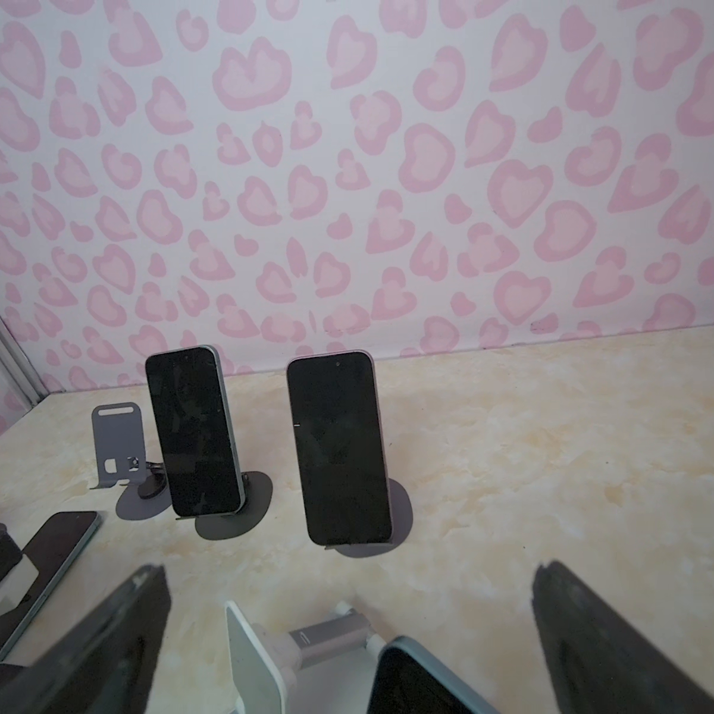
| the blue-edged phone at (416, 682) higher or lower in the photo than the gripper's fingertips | lower |
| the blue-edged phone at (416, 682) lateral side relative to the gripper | right |
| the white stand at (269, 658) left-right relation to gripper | left |
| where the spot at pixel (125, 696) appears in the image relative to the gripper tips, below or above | below |
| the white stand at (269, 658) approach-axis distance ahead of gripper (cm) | 5.5 |
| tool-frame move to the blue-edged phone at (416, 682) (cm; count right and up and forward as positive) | 2.7, -8.2, 2.1 |
